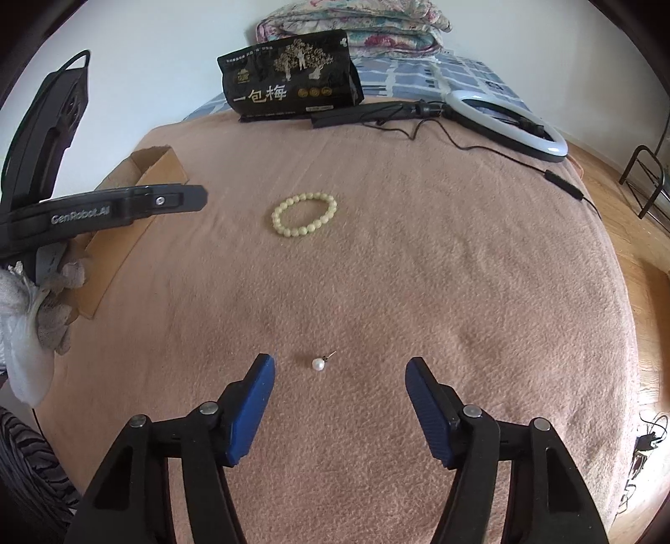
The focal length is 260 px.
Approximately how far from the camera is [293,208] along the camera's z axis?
9.76 inches

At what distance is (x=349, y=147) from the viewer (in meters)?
0.296

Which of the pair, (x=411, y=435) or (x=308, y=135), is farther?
(x=308, y=135)

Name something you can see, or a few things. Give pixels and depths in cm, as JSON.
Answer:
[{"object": "pearl stud earring", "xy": [320, 362], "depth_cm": 16.7}]

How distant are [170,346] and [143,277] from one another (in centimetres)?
10.7

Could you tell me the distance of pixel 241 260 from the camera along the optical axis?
0.729 ft

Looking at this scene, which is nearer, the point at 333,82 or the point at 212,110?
the point at 333,82

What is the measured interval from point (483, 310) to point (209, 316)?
0.724 feet

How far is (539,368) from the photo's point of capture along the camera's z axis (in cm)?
14.6

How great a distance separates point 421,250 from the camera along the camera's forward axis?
206mm

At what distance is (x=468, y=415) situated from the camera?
0.219 ft

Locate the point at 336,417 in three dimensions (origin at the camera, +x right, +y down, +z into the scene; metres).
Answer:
(0.000, 0.082, 0.153)

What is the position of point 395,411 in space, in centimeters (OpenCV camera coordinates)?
(3.8, 7.8, 15.0)

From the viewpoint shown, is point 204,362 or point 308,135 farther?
point 308,135

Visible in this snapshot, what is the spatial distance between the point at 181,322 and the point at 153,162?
313 mm

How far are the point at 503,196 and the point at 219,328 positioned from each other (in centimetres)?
31.6

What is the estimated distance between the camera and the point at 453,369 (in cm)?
15.8

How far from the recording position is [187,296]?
0.209 metres
